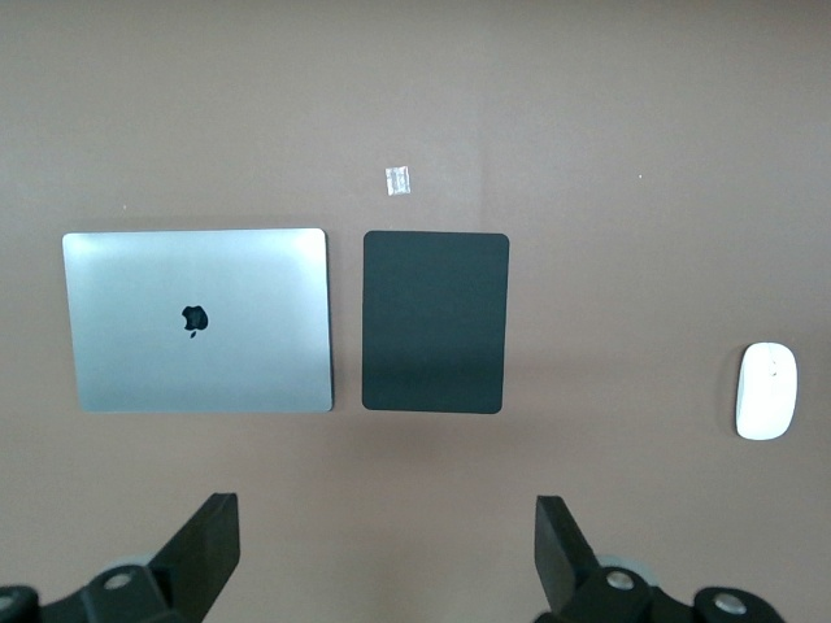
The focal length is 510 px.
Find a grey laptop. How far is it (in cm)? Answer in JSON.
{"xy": [191, 321], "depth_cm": 57.7}
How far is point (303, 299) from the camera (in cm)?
56.9
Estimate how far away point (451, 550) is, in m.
0.613
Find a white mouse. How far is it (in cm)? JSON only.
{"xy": [766, 401], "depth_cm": 55.5}
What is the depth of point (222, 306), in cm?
57.4
